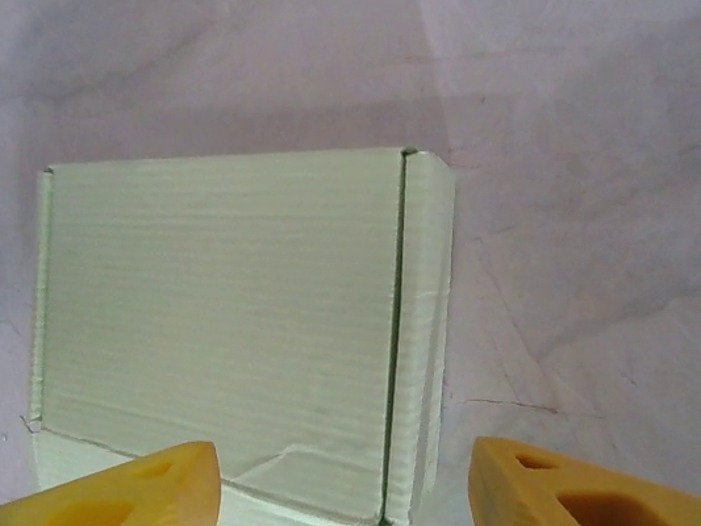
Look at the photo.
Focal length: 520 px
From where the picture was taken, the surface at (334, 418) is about 0.143 m away.
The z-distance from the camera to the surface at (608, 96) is 0.156 m.
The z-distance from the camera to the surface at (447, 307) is 0.173 m.
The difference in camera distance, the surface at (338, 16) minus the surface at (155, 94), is -0.034 m.
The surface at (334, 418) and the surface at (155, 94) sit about 0.166 m from each other.
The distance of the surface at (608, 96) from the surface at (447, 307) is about 0.080 m.
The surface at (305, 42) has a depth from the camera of 0.197 m.
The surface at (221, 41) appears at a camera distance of 0.213 m.
